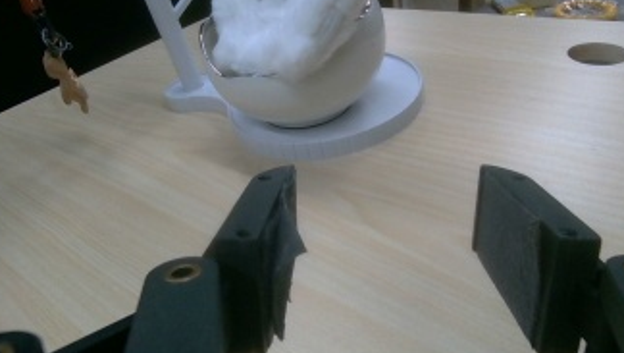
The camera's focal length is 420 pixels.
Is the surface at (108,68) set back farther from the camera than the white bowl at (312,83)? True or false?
true
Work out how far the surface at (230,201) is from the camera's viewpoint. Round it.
29 centimeters
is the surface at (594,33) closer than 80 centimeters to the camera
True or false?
true
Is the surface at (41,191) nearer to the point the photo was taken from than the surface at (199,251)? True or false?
false
